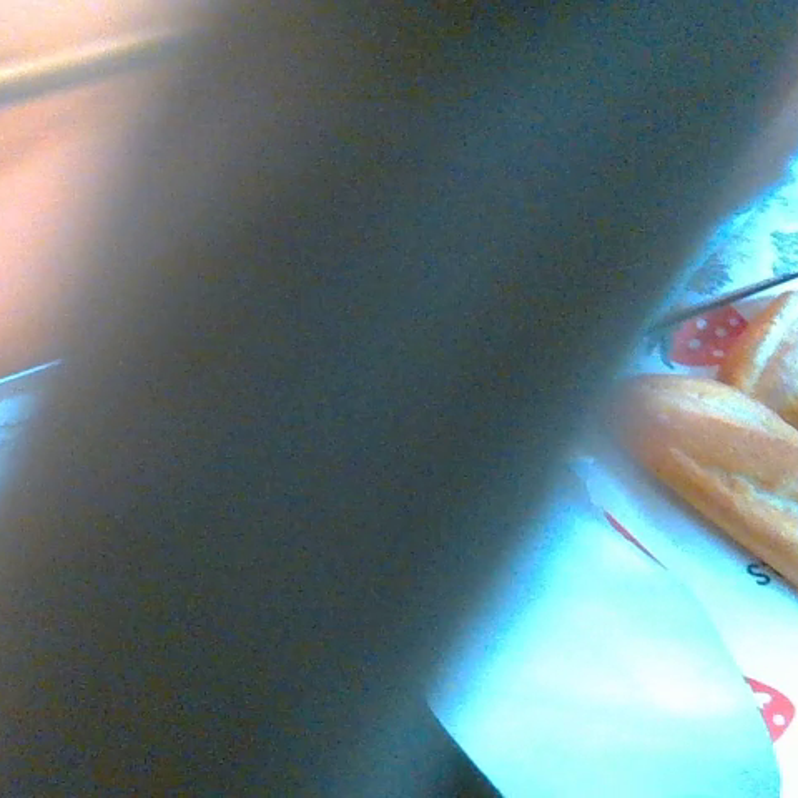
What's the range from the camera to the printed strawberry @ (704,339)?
About 424 millimeters.
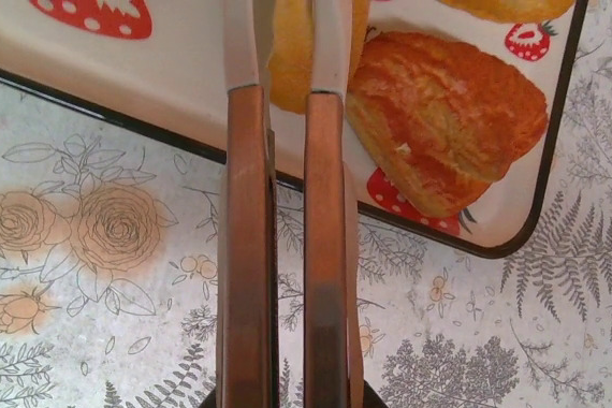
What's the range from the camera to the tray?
About 195 millimeters.
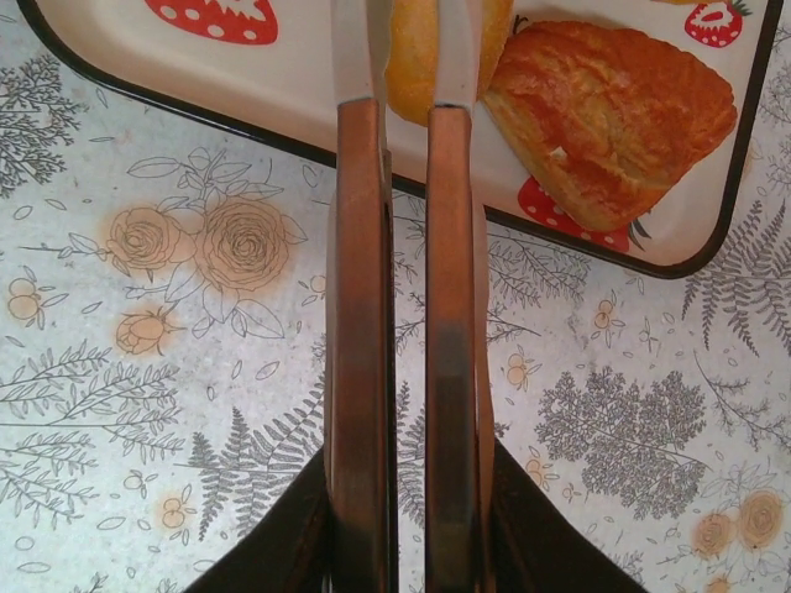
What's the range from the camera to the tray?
About 209 millimeters.
